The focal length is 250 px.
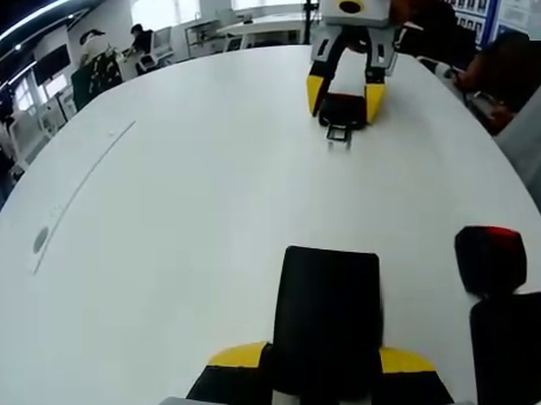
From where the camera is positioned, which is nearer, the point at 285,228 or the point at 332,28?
the point at 285,228

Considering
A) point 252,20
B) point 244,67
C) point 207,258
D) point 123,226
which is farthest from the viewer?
point 252,20

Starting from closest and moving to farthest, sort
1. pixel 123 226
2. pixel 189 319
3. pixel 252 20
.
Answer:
pixel 189 319 < pixel 123 226 < pixel 252 20

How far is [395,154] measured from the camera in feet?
0.716

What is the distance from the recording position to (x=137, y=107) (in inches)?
16.19

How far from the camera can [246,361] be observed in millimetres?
83

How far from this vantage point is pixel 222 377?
0.070m

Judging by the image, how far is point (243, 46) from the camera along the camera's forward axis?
1.781 m

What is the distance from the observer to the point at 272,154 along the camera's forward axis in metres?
0.234

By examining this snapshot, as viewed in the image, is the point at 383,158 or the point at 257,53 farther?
the point at 257,53

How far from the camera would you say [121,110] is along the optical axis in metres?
0.428

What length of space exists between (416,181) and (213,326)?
20.1 cm

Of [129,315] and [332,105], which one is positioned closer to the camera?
[129,315]

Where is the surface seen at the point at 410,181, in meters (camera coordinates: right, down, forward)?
(0.123, -0.021, 0.192)

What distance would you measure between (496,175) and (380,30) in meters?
0.219

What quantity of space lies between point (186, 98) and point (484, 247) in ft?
1.456

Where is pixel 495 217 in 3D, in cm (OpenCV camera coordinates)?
(20.2, 0.8, 15.4)

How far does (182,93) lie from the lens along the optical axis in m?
0.404

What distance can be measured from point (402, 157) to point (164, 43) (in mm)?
4105

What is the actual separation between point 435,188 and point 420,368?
17.1 centimetres

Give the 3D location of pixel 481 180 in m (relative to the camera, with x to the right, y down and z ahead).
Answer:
(0.214, -0.030, 0.185)

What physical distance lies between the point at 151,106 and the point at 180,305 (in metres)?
0.384

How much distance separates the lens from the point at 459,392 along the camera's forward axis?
0.257 ft
